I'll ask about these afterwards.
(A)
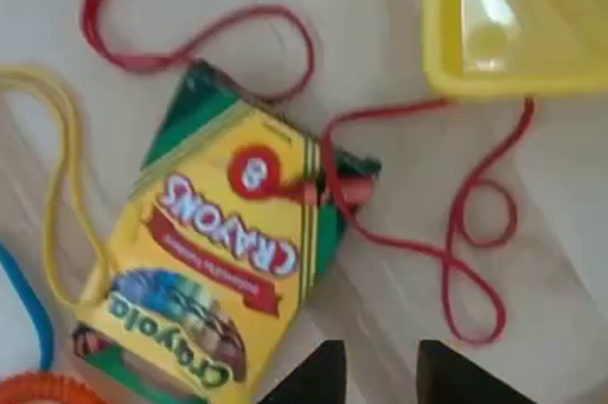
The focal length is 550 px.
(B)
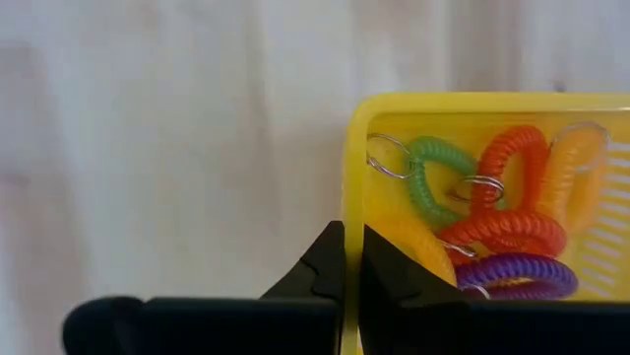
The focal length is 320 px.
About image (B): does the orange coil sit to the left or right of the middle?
Right
